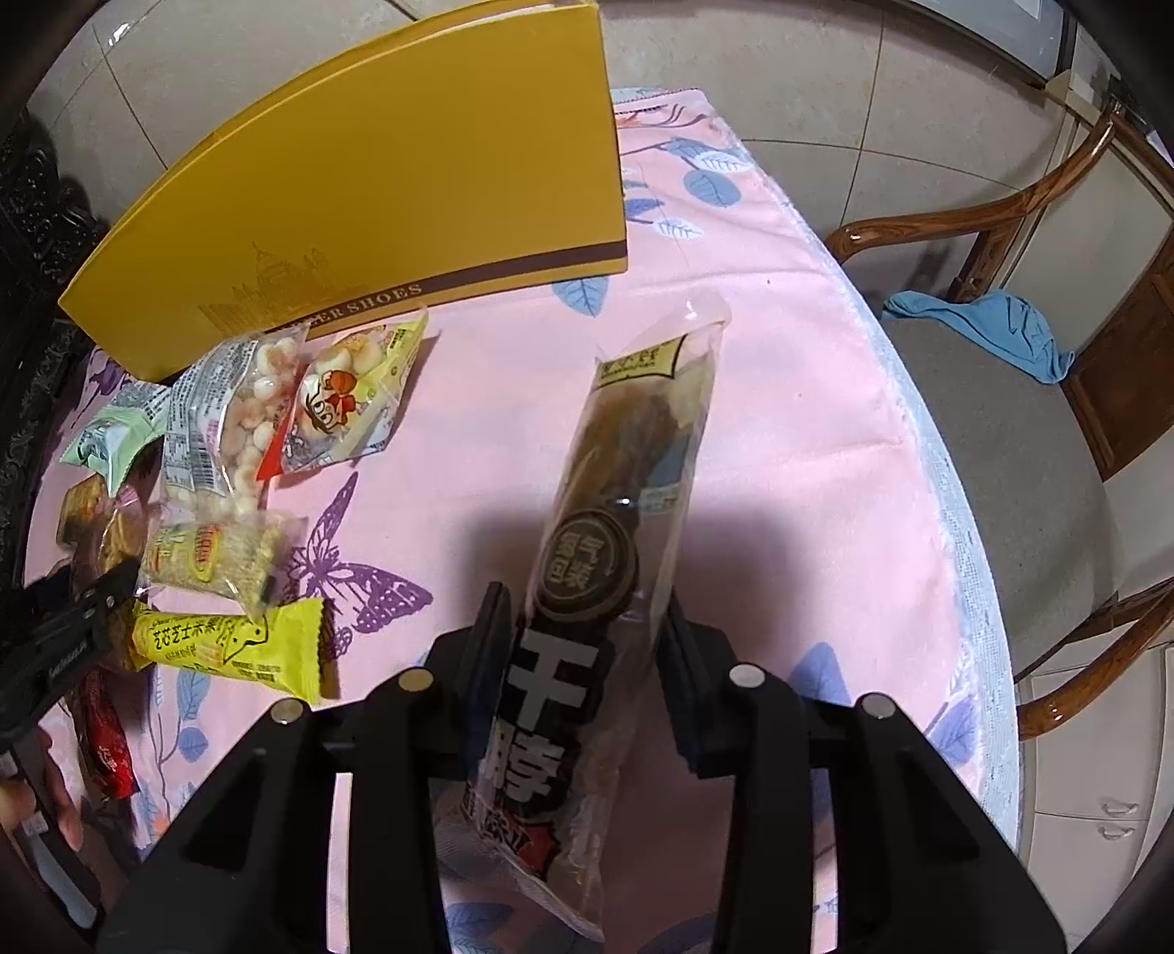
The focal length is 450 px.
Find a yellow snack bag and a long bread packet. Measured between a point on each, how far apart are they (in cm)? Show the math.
Yellow snack bag: at (275, 650), depth ≈ 11.6 cm
Long bread packet: at (540, 796), depth ≈ 7.6 cm
Difference across the image ≈ 9.3 cm
Depth difference = 11.6 - 7.6 = 4.0 cm
Straight-line distance = sqrt(difference across the image^2 + depth difference^2) = sqrt(9.3^2 + 4.0^2) = 10.1 cm
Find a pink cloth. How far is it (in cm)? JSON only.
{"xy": [817, 555], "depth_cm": 12.5}
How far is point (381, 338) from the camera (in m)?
0.161
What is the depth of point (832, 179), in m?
0.420
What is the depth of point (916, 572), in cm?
11.6
